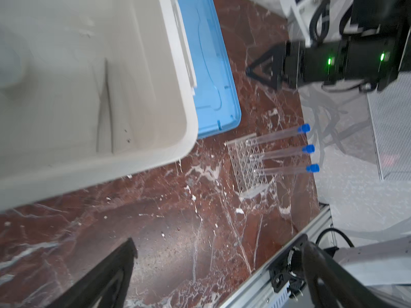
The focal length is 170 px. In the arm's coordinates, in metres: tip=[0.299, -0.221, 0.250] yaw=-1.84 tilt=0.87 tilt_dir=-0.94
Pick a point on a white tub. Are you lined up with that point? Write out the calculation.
White tub: at (159, 79)
Spot straight below the gripper: (128, 209)
Gap right in the image: about -0.008 m, after correcting for the viewing angle (in raw pixels, the point is right of the landing spot)
Gap up in the image: about 0.140 m
Image right, in the arm's axes = (cos(yaw), sin(yaw)) = (cos(-1.84), sin(-1.84)) = (-0.266, -0.964)
Image up, in the arm's axes = (-sin(yaw), cos(yaw)) = (0.964, -0.266)
Move = gap right * image right + gap up * image up = -0.008 * (-0.266, -0.964) + 0.140 * (0.964, -0.266) = (0.137, -0.030) m
Goal = tip + move = (0.299, -0.221) + (0.137, -0.030) = (0.436, -0.251) m
Distance to move = sqrt(0.137^2 + (-0.030)^2) = 0.140 m
Lined up (within 0.02 m)? 0.140 >= 0.02, so no
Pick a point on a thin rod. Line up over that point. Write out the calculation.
Thin rod: at (110, 109)
Spot straight below the gripper: (128, 209)
Gap right in the image: about -0.041 m
Gap up in the image: about 0.148 m
Image right, in the arm's axes = (cos(yaw), sin(yaw)) = (cos(-1.84), sin(-1.84)) = (-0.266, -0.964)
Image up, in the arm's axes = (-sin(yaw), cos(yaw)) = (0.964, -0.266)
Move = gap right * image right + gap up * image up = -0.041 * (-0.266, -0.964) + 0.148 * (0.964, -0.266) = (0.154, 0.000) m
Goal = tip + move = (0.299, -0.221) + (0.154, 0.000) = (0.453, -0.221) m
Distance to move = sqrt(0.154^2 + 0.000^2) = 0.154 m
Already lined up (within 0.02 m)? 0.154 >= 0.02, so no
